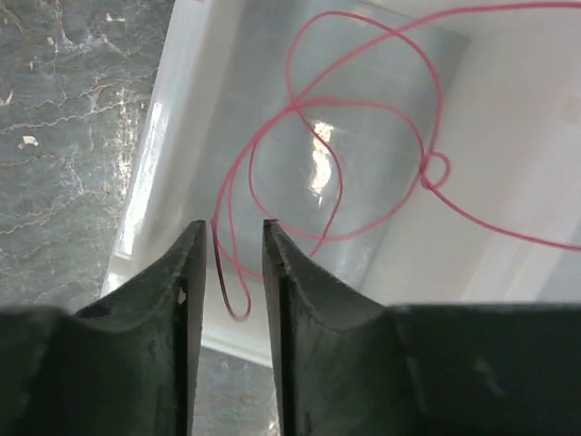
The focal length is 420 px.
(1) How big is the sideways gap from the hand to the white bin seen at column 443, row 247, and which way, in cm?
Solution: 7.6cm to the right
